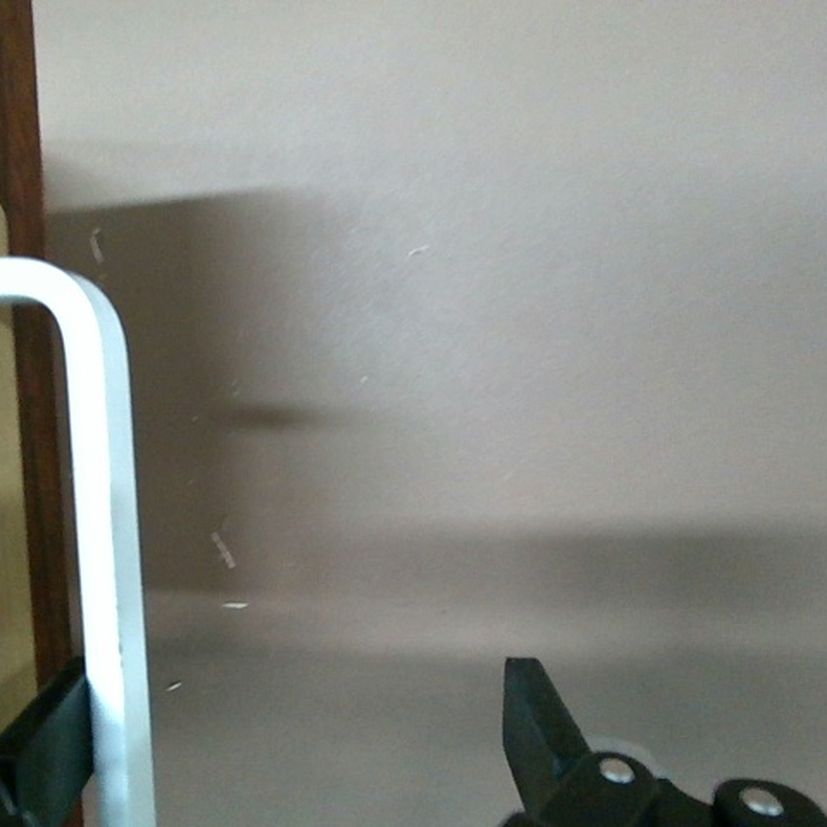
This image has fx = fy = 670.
Distance between end-effector fingertips and the handle located at column 114, row 517?
I'd put it at 2.6 inches.

